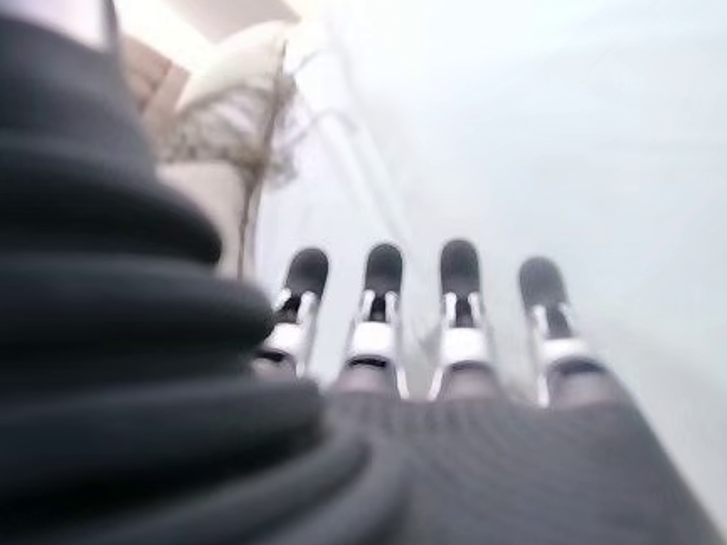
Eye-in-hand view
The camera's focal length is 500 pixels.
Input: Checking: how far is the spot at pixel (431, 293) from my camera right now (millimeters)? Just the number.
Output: 486
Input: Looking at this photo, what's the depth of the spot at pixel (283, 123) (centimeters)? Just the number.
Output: 110.8
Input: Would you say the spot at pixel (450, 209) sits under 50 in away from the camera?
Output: Yep.
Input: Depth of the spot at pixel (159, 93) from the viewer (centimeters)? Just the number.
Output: 172.6
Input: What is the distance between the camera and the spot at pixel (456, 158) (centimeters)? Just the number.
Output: 55.5
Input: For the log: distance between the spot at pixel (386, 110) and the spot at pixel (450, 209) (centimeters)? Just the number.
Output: 28.4
